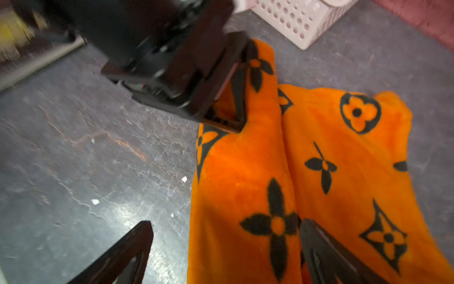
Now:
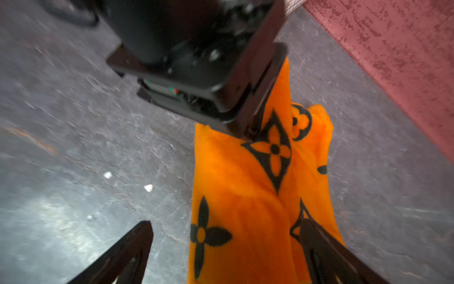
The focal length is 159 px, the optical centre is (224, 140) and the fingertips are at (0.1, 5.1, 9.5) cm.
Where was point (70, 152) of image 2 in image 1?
[156, 159]
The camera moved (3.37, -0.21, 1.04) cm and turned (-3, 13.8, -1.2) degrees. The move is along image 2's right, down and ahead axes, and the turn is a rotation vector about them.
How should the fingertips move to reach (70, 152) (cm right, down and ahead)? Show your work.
In image 1: (156, 159)
Lens distortion: small
Corrected for the turn = (156, 159) rotated by (3, -13.8, 1.2) degrees = (105, 151)
Shift in x = 105 - 70 = 35 px
Pixels from centre = 105 - 224 = -119 px
Depth = (focal length · move right - pixels from centre · move ahead) / shift = (159 · 3.37 - (-119) · 1.04) / 35 = (535.83 - (-123.76)) / 35 = 659.59 / 35 = 18.8 cm
Right of the camera = (x - centre x) · depth / focal length = (70 - 224) · 18.8 / 159 = -18.2 cm
Down from the camera = (y - centre y) · depth / focal length = (152 - 140) · 18.8 / 159 = 1.4 cm
From the fingertips = (right, down, depth) - fingertips = (-18.2, 1.4, 18.8) - (0.1, 5.1, 9.5) = (-18.3, -3.7, 9.3) cm
Between the fingers? no
